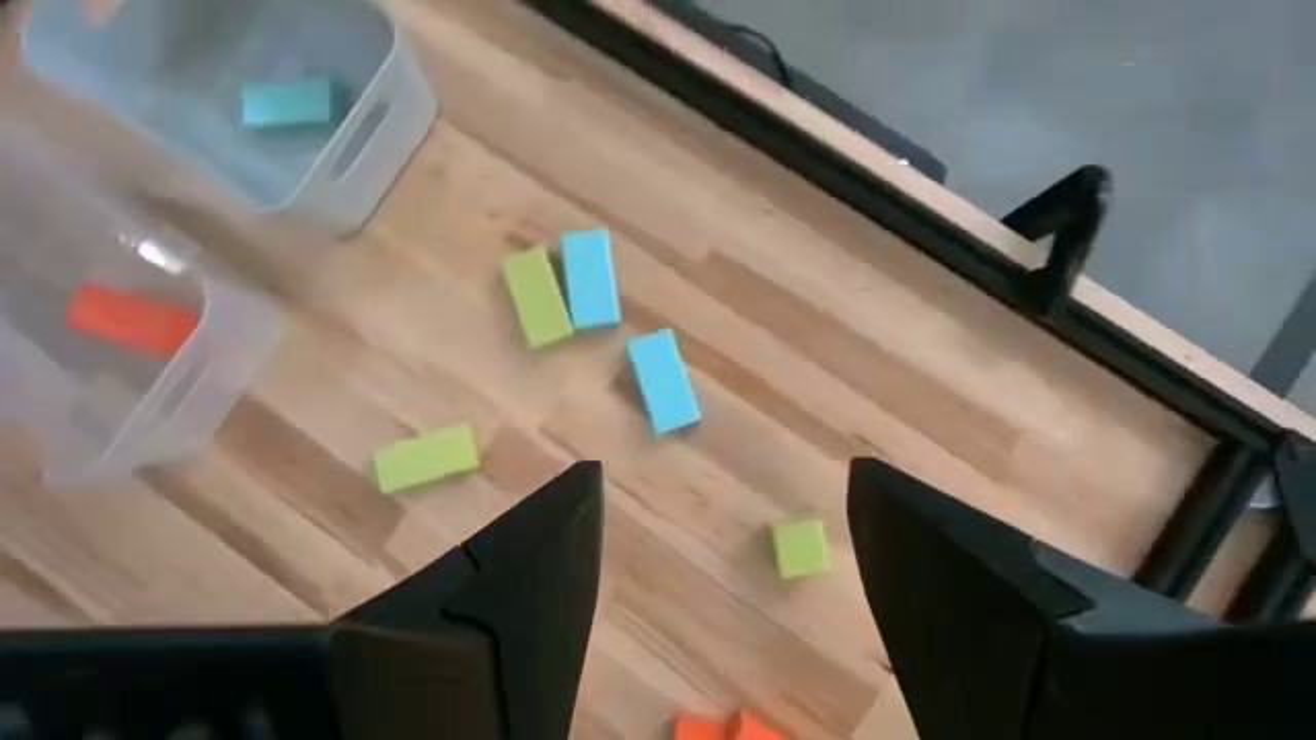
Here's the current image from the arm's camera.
From the small green cube at (x=800, y=543), how far is the longer green block at (x=426, y=457) in centimetres?
around 23.6 cm
What depth does the camera see the small green cube at (x=800, y=543) at in centimetres?
around 38.8 cm
Quick check: the small green cube at (x=800, y=543) wider than 1.9 cm? True or false?
true
What is the distance between the camera and the longer green block at (x=426, y=457) in centimetres?
around 41.9 cm
